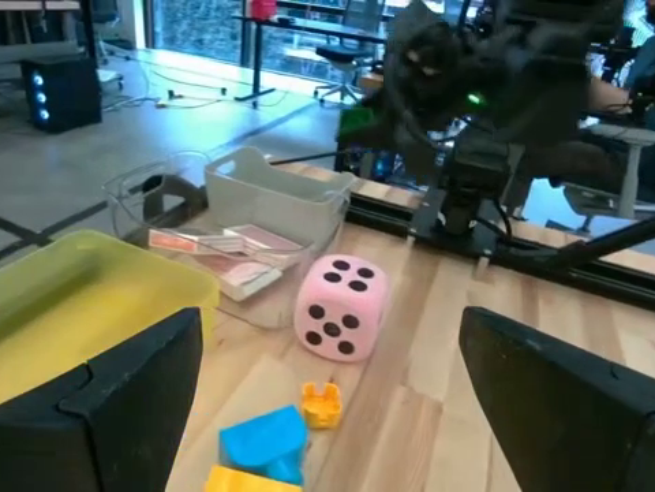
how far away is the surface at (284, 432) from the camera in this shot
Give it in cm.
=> 32.9cm
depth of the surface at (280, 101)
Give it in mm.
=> 4640mm
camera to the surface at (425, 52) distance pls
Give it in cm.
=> 35.3cm
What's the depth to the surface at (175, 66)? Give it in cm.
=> 515.7cm
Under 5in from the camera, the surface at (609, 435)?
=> yes
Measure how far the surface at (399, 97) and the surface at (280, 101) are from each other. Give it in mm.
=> 4514mm
